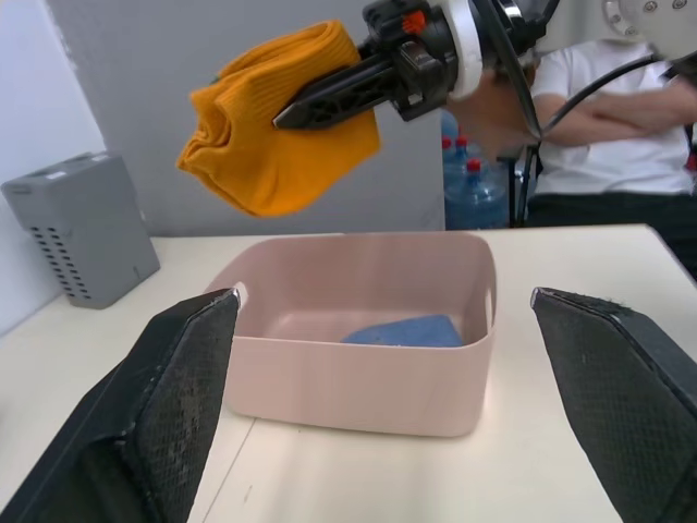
How far from the camera would you say point (390, 289) is, in centimeters?
approx. 44.2 cm
Between point (595, 37) and point (183, 349), what's the distance, in centimeters?
approx. 27.1 cm
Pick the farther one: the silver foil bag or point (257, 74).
I can't see the silver foil bag here.
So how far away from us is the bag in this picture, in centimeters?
The camera can't see the bag from here.
